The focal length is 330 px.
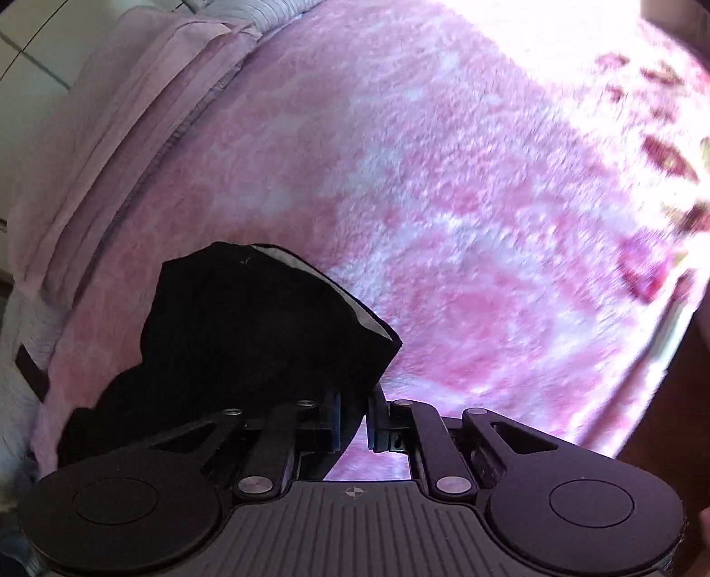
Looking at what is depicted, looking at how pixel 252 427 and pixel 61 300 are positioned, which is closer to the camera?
pixel 252 427

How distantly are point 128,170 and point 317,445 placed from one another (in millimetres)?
724

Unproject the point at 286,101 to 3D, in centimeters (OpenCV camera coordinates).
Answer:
(-8.7, -24.4, 38.3)

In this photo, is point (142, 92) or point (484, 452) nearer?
point (484, 452)

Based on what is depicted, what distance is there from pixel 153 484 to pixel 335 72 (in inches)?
17.26

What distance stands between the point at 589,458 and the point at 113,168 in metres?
0.800

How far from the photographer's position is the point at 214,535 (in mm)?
42

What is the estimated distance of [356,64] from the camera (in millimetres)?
349

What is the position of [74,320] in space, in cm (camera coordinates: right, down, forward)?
(-63.6, 6.4, 56.5)

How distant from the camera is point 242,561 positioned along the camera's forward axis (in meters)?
0.036

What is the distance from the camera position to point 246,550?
0.127 feet

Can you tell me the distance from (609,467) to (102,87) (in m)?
0.808

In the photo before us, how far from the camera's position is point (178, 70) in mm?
496

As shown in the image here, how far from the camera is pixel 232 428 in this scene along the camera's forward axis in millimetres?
75

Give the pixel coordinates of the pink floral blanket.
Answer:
[445, 197]

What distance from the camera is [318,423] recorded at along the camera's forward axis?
0.086 metres

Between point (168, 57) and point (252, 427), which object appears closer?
point (252, 427)

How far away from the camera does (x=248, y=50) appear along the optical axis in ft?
1.739
